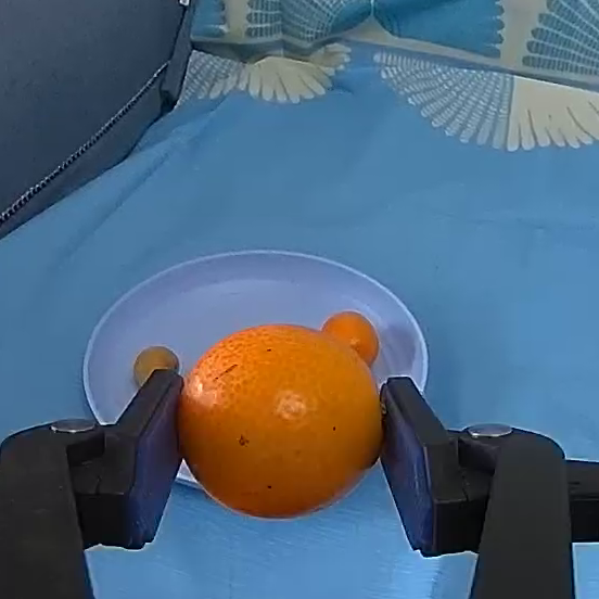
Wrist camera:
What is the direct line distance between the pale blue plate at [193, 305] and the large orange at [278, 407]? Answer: About 15.9 in.
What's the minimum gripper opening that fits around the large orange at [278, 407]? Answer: My estimate is 1.2 in.
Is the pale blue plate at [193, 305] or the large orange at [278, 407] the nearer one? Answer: The large orange is in front.
